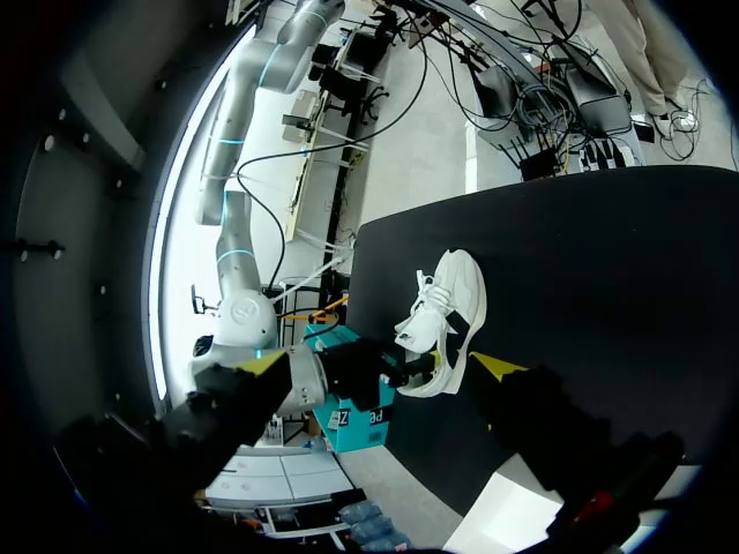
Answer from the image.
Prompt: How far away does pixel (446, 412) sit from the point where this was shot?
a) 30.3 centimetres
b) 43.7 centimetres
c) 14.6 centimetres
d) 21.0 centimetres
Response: b) 43.7 centimetres

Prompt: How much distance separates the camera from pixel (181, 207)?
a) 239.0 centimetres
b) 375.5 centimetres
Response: a) 239.0 centimetres

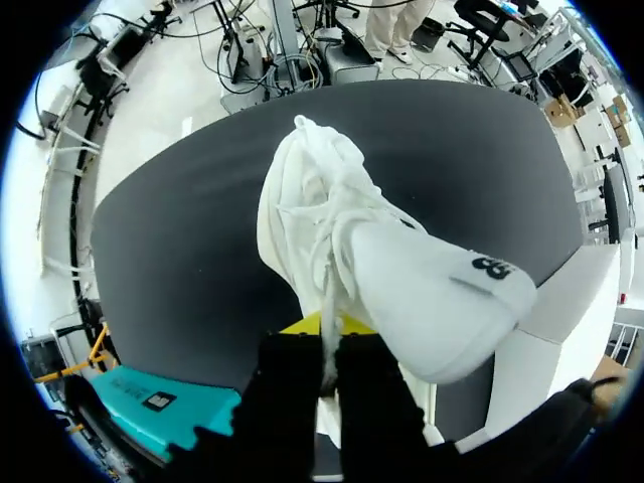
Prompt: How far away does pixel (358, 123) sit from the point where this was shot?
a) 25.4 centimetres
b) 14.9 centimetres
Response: a) 25.4 centimetres

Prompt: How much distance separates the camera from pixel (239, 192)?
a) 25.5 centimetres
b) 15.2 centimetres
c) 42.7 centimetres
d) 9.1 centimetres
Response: a) 25.5 centimetres

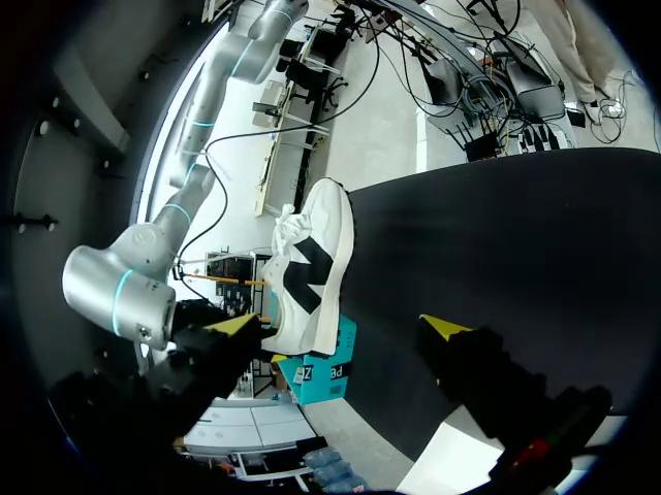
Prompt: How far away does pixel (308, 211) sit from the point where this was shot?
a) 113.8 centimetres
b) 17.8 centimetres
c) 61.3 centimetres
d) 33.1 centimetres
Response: d) 33.1 centimetres

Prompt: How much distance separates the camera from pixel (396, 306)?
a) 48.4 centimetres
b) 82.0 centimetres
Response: a) 48.4 centimetres

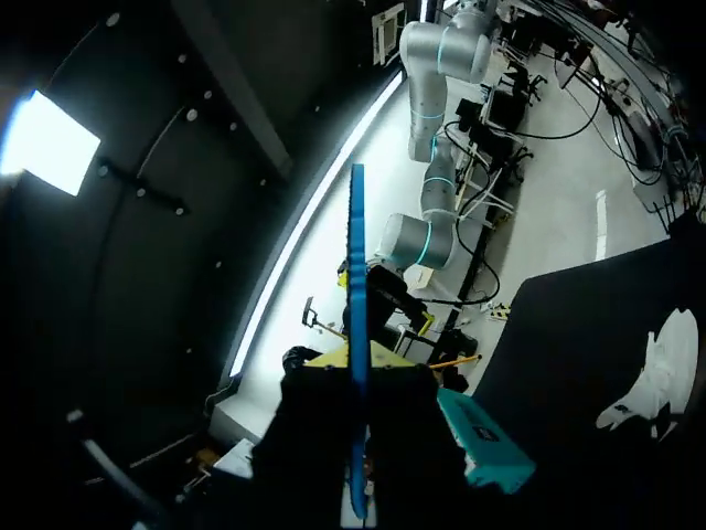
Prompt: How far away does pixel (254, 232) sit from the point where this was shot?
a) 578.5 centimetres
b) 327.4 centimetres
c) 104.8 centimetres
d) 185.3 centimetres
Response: b) 327.4 centimetres

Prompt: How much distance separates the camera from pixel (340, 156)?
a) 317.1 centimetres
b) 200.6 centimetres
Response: a) 317.1 centimetres

